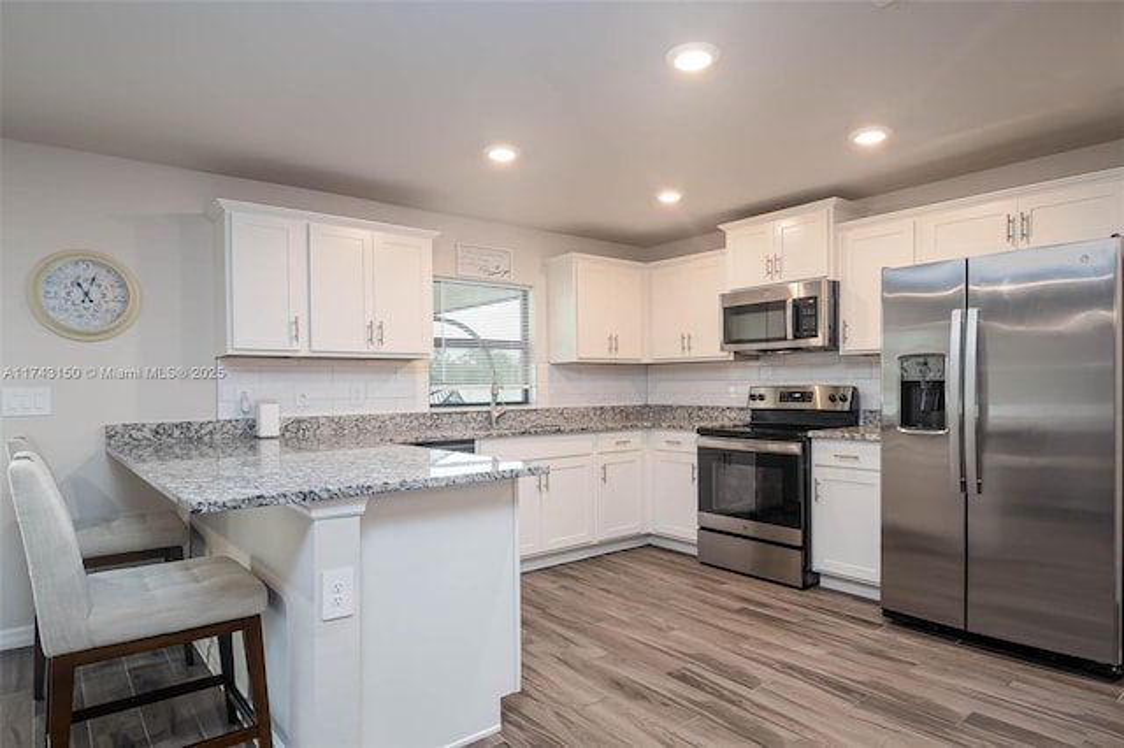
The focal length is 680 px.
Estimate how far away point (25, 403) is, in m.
3.09
